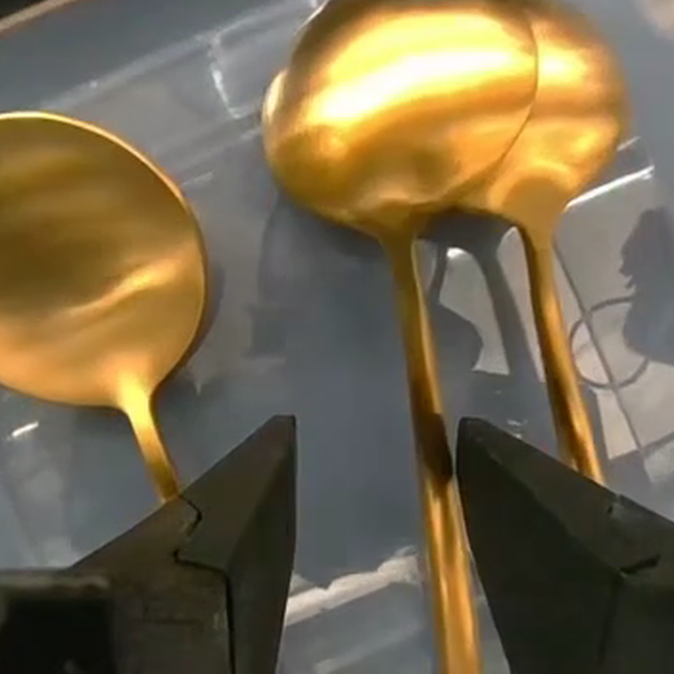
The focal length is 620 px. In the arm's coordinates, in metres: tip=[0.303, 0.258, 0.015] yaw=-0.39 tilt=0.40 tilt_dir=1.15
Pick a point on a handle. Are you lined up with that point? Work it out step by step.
Handle: pixel (456, 625)
Spot straight below the gripper: (373, 434)
Error right in the image ≈ 0.013 m
Error up in the image ≈ -0.031 m
Image right, in the arm's axes = (cos(yaw), sin(yaw)) = (cos(-0.39), sin(-0.39)) = (0.925, -0.380)
Image up, in the arm's axes = (-sin(yaw), cos(yaw)) = (0.380, 0.925)
Move = error right × image right + error up × image up = 0.013 × (0.925, -0.380) + (-0.031) × (0.380, 0.925) = (0.000, -0.034) m
New position = tip + move = (0.303, 0.258) + (0.000, -0.034) = (0.303, 0.224) m
Length of the move = √(0.000² + (-0.034)²) = 0.034 m
Lined up (within 0.02 m)? 0.034 ≥ 0.02, so no
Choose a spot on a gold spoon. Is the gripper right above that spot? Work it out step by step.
Gold spoon: pixel (54, 252)
Spot straight below the gripper: (373, 434)
Error right in the image ≈ -0.054 m
Error up in the image ≈ 0.032 m
Image right, in the arm's axes = (cos(yaw), sin(yaw)) = (cos(-0.39), sin(-0.39)) = (0.925, -0.380)
Image up, in the arm's axes = (-sin(yaw), cos(yaw)) = (0.380, 0.925)
Move = error right × image right + error up × image up = -0.054 × (0.925, -0.380) + 0.032 × (0.380, 0.925) = (-0.038, 0.050) m
New position = tip + move = (0.303, 0.258) + (-0.038, 0.050) = (0.265, 0.308) m
Length of the move = √((-0.038)² + 0.050²) = 0.063 m
Lined up (within 0.02 m)? 0.063 ≥ 0.02, so no
